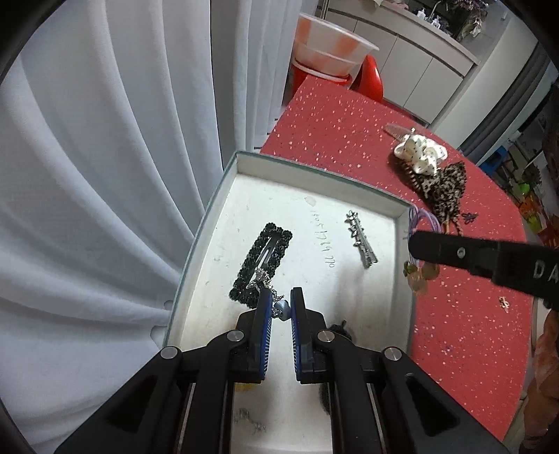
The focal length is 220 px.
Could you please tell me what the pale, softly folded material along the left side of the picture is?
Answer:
It appears to be a light grey curtain or draped fabric.
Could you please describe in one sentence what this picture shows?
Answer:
A black gripper reaches over a white open container holding a few small accessories, set on a red patterned cloth beside a pale grey curtain.
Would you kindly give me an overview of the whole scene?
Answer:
The view looks down on a tabletop covered with a red patterned cloth, where a pale open container holds some dark and silvery small items. Dark gripper parts come in from the bottom and the right, and a cream bunched item with a dark patterned one lies on the cloth nearby. Light grey fabric hangs on the left, and pale cabinet-like panels stand in the background.
I'm trying to figure out if the spot at (177,213) or the black clip at (262,262) is closer to the camera. Which? Reply in plain English.
Answer:
In the depth comparison of the spot at (177,213) and the black clip at (262,262), the closer one is the black clip at (262,262).
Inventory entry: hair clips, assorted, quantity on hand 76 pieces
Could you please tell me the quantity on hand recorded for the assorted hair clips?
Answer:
The recorded quantity on hand is 76 pieces.
